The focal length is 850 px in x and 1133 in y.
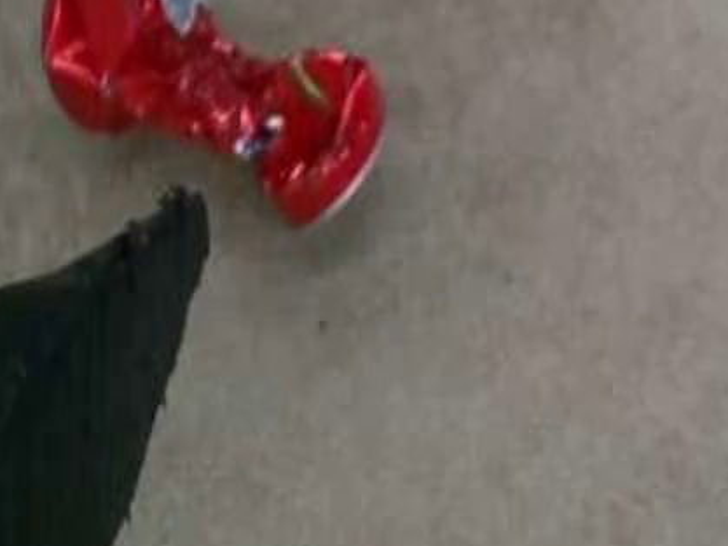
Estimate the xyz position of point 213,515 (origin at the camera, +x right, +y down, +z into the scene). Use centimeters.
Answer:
(-5.0, 6.3, 30.9)

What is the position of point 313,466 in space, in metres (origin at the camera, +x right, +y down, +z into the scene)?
(-0.016, 0.051, 0.309)

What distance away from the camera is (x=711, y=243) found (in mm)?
312

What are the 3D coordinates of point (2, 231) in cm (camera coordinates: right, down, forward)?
(-13.4, -1.3, 34.5)

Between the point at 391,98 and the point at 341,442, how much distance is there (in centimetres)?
10.5

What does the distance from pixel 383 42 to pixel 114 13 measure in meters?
0.102

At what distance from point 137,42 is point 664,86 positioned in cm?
20.2

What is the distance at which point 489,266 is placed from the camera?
0.320 metres

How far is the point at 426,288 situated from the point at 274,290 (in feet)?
0.186

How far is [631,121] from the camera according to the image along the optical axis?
32.8 centimetres

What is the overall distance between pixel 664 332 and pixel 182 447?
0.177 metres

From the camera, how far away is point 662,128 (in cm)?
32.5

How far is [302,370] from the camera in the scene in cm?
31.8

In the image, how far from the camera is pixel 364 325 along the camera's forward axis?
1.048 feet

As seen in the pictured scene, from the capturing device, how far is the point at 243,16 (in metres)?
0.358

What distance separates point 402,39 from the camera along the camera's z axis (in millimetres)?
347

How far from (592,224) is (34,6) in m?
0.237

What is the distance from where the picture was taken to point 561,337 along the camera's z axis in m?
0.310
